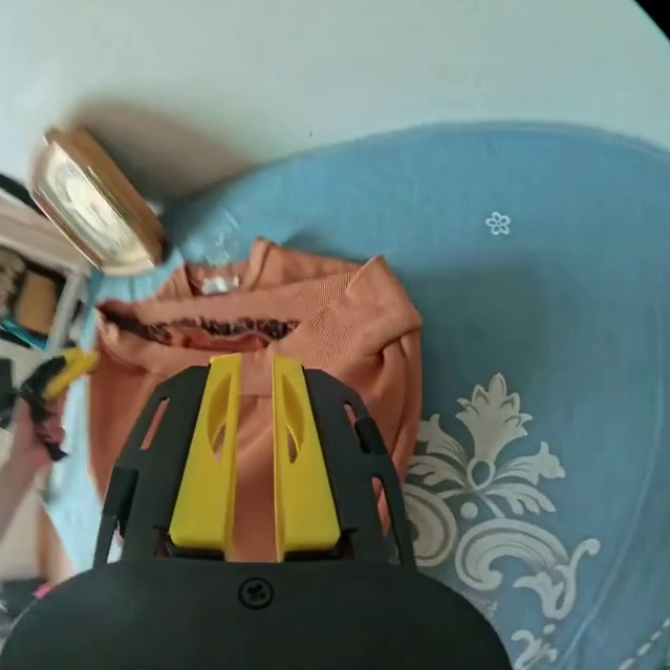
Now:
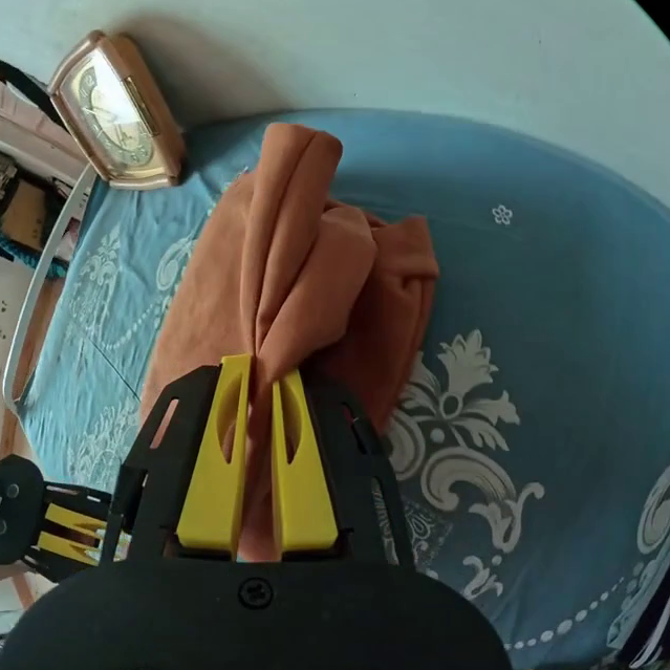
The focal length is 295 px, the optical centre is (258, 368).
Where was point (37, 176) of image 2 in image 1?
[45, 268]
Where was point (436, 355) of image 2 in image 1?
[455, 416]
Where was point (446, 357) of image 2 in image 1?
[466, 415]
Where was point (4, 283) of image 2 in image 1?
[25, 372]
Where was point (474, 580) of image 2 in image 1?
[525, 652]
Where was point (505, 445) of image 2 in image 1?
[551, 505]
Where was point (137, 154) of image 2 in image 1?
[121, 240]
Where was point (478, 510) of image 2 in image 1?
[525, 583]
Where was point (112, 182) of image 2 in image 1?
[105, 269]
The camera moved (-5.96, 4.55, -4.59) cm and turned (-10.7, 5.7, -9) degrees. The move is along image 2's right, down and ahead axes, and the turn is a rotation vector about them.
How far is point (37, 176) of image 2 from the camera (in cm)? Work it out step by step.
Same point in image 1: (45, 268)
Lens distortion: too large to triangulate
Depth ~ 205.7 cm
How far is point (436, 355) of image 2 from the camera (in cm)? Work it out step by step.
Same point in image 1: (455, 416)
Lens distortion: too large to triangulate
Depth ~ 35.8 cm
